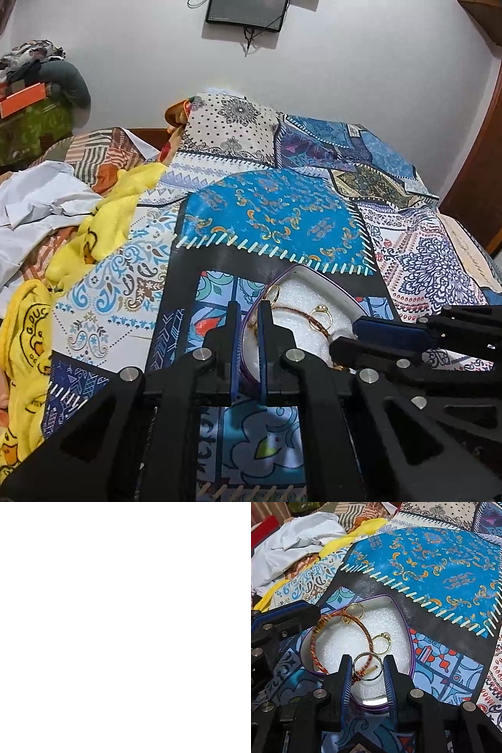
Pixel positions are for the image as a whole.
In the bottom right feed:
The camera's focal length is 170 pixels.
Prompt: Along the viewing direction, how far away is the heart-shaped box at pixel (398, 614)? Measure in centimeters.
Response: ~15.2 cm

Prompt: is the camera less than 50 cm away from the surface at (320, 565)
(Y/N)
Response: Y

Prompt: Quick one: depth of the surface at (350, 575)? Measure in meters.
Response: ~0.216 m

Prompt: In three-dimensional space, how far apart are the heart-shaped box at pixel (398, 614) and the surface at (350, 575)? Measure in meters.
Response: ~0.100 m

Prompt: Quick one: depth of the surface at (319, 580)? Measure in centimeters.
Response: ~24.1 cm

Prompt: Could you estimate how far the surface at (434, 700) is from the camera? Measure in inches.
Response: ~2.9 in

